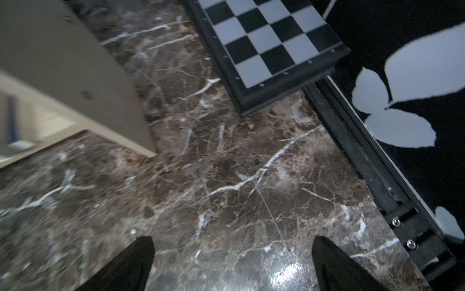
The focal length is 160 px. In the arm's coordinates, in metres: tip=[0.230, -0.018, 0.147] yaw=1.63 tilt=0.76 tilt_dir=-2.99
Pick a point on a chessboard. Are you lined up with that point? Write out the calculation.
Chessboard: pixel (273, 45)
Going straight down, the gripper lands at: (239, 219)
Error right in the image ≈ 0.055 m
Error up in the image ≈ 0.232 m
Image right, in the arm's axes = (cos(yaw), sin(yaw)) = (cos(1.63), sin(1.63)) = (-0.059, 0.998)
Image up, in the arm's axes = (-sin(yaw), cos(yaw)) = (-0.998, -0.059)
Move = error right × image right + error up × image up = 0.055 × (-0.059, 0.998) + 0.232 × (-0.998, -0.059) = (-0.235, 0.041) m
Target = tip + move = (0.230, -0.018) + (-0.235, 0.041) = (-0.005, 0.023) m
Distance to move = √((-0.235)² + 0.041²) = 0.239 m
Lined up (within 0.02 m)? 0.239 ≥ 0.02, so no
